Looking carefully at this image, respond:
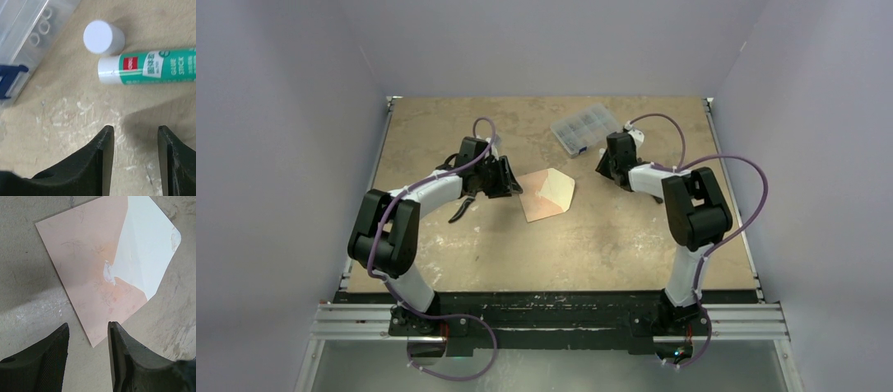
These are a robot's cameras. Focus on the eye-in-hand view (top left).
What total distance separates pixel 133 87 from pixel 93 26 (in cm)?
4.6

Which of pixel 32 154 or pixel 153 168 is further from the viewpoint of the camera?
pixel 32 154

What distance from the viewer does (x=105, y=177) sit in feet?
0.36

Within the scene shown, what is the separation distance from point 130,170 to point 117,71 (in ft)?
0.23

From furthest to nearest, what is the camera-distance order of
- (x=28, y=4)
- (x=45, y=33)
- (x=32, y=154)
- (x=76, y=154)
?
(x=32, y=154), (x=45, y=33), (x=28, y=4), (x=76, y=154)

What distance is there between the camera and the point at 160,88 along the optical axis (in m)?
0.15

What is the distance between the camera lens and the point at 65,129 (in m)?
0.18

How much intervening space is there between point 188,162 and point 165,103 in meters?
0.07

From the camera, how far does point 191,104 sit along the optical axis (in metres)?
0.14

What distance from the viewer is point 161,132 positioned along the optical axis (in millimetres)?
133

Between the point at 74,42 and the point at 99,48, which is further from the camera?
the point at 74,42

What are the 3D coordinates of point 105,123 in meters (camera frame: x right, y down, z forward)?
(0.005, 0.018, 0.168)

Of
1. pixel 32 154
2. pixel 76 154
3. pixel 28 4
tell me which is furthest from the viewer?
pixel 32 154

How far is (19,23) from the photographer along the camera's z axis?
0.14 metres

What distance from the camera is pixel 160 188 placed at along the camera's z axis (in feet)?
0.50

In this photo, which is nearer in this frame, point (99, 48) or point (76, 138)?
point (99, 48)

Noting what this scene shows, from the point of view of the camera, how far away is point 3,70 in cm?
15.0

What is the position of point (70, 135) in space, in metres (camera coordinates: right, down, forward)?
(-0.020, 0.029, 0.182)

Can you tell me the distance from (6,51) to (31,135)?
76 mm

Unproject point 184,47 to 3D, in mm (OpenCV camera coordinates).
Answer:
(53, -31, 139)

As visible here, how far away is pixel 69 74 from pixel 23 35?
0.04 m

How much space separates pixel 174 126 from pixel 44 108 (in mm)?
101

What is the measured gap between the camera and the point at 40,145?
0.20m
